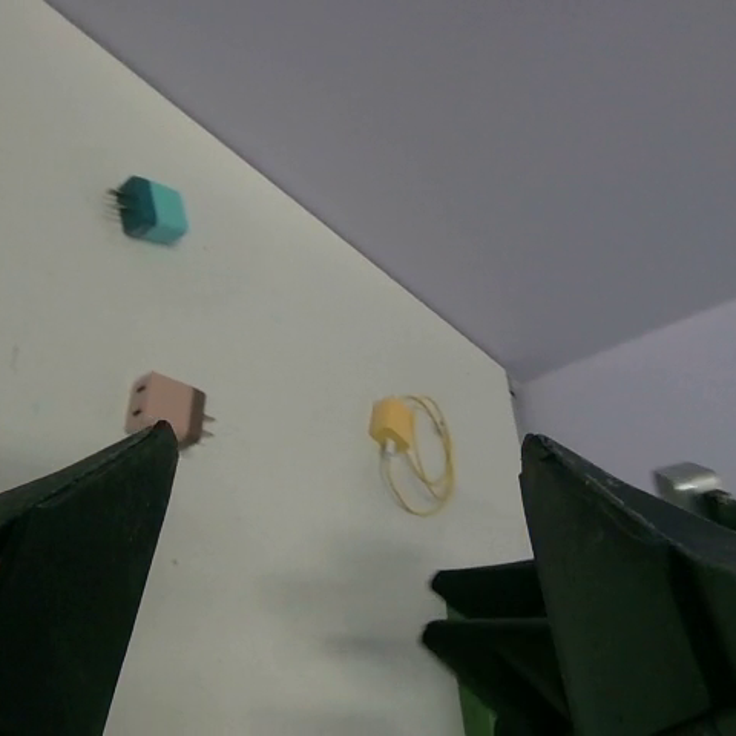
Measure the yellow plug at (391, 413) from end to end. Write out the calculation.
Real span ≈ 4.8 cm
Endpoints: (391, 397), (391, 442)
Apparent span = 442 − 397 = 45 px
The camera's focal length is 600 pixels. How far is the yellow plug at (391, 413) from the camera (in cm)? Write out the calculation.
Depth = focal length × real span ÷ apparent span = 600 × 4.8 ÷ 45 = 64.0 cm
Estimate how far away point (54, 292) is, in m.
0.393
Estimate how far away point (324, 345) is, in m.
0.617
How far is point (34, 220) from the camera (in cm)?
40.0
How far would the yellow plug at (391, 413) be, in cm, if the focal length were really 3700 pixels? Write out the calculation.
Depth = focal length × real span ÷ apparent span = 3700 × 4.8 ÷ 45 = 394.7 cm
